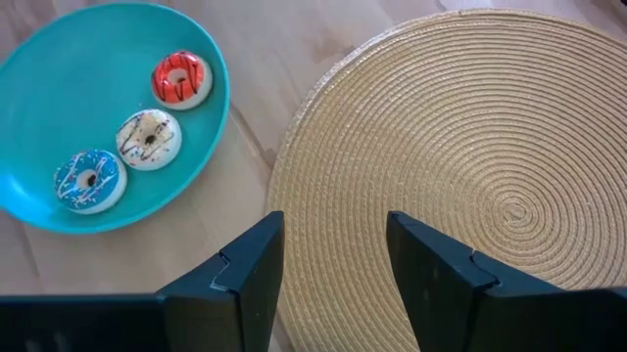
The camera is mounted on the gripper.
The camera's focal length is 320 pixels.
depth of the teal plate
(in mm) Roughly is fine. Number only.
275
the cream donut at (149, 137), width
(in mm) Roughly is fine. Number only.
48
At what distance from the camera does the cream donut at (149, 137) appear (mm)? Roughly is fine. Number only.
240
